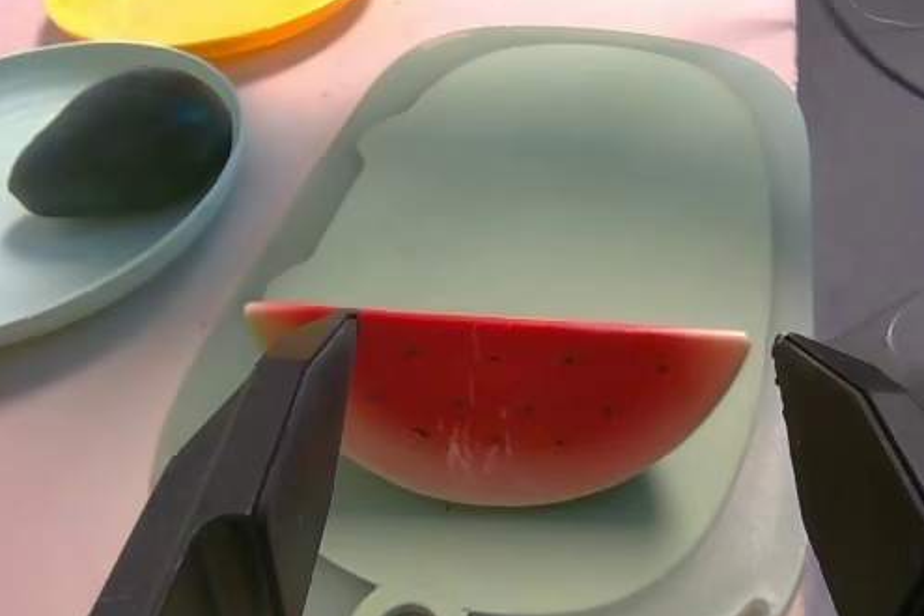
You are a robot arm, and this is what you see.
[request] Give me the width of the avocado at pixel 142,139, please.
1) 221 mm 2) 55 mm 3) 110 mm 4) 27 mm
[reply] 2
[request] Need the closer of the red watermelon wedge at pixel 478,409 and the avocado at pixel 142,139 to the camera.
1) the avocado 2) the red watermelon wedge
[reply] 2
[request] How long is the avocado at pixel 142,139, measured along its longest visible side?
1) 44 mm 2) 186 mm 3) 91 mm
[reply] 3
